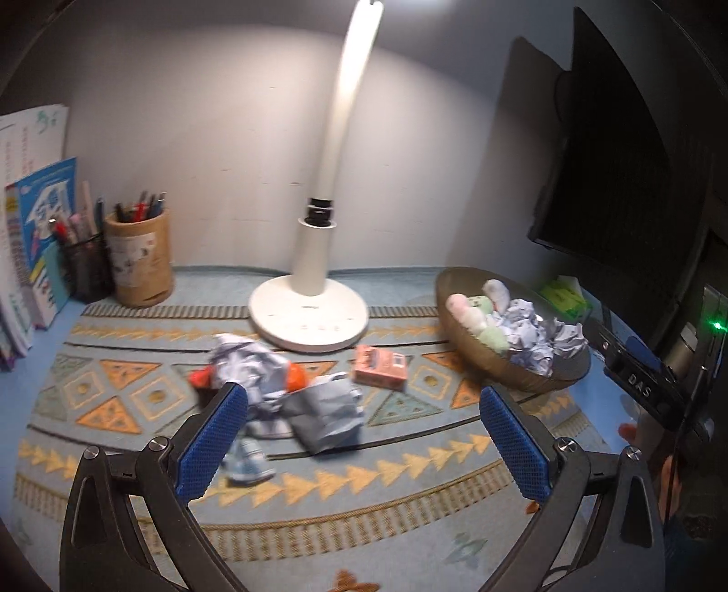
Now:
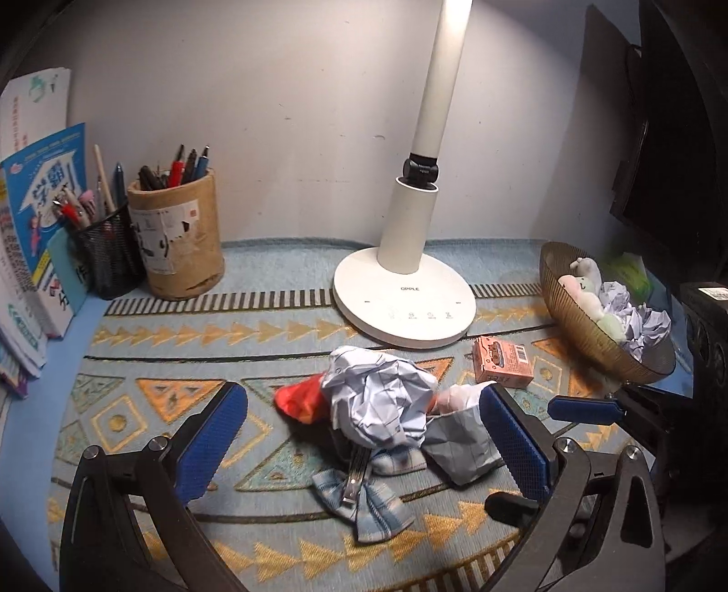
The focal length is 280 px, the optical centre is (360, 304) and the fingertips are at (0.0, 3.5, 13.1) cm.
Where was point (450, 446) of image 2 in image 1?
[303, 418]
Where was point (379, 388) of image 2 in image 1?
[241, 360]
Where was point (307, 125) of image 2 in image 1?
[239, 175]
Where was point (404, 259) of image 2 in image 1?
[308, 284]
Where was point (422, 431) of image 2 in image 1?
[275, 400]
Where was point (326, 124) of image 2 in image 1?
[253, 174]
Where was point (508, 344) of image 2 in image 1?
[387, 352]
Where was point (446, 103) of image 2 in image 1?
[337, 155]
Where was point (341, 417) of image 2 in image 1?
[218, 379]
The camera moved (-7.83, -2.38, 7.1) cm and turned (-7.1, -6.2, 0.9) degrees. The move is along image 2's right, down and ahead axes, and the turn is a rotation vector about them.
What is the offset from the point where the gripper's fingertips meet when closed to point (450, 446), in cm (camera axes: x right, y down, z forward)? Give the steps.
Same point in image 1: (303, 418)
Lens distortion: too large to triangulate
Depth by eye ≈ 15.4 cm
Right of the camera ≈ 5.7 cm
Down from the camera ≈ 9.0 cm
From the fingertips = (right, down, depth) - fingertips = (5.7, 9.0, 15.4) - (0.0, 3.5, 13.1) = (5.7, 5.5, 2.3) cm
Between the fingers? no
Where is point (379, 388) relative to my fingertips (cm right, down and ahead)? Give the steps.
Same point in image 1: (241, 360)
Lens distortion: too large to triangulate
Depth by eye ≈ 13.8 cm
Right of the camera ≈ 1.0 cm
Down from the camera ≈ 4.3 cm
From the fingertips = (right, down, depth) - fingertips = (1.0, 4.3, 13.8) - (0.0, 3.5, 13.1) = (1.0, 0.8, 0.7) cm
Between the fingers? yes
